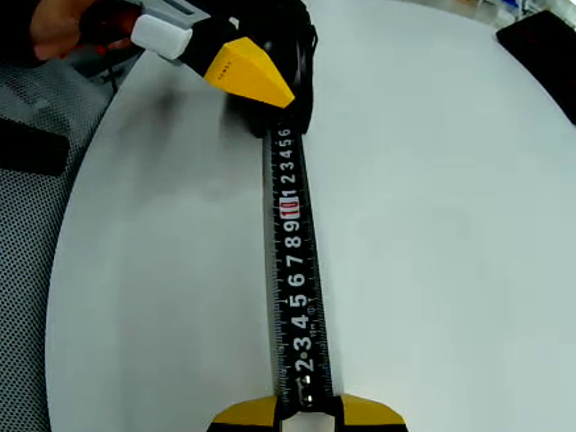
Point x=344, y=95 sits 8.4 in from the camera.
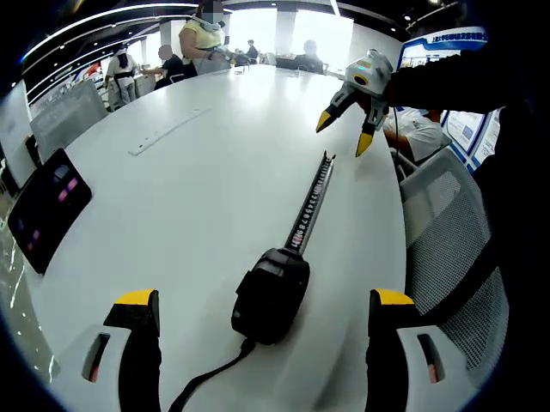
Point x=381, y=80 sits 8.2 in from the camera.
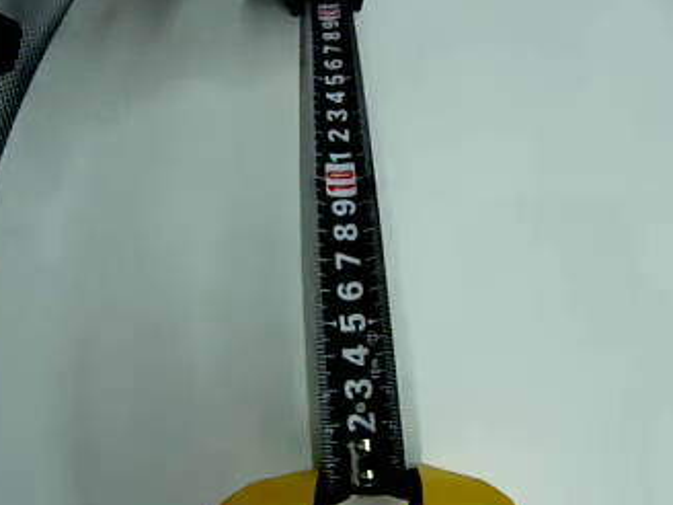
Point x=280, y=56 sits 7.6 in from the camera.
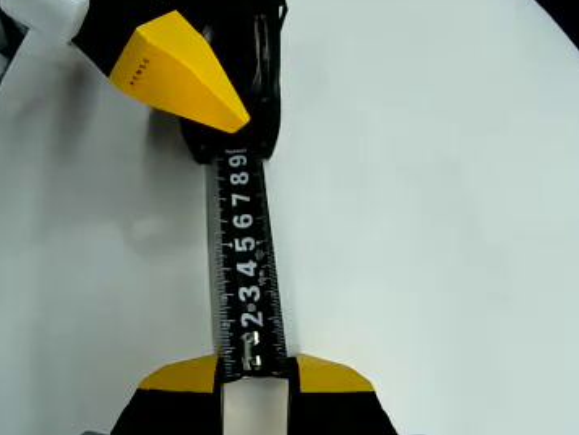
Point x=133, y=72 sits 3.6 in from the camera.
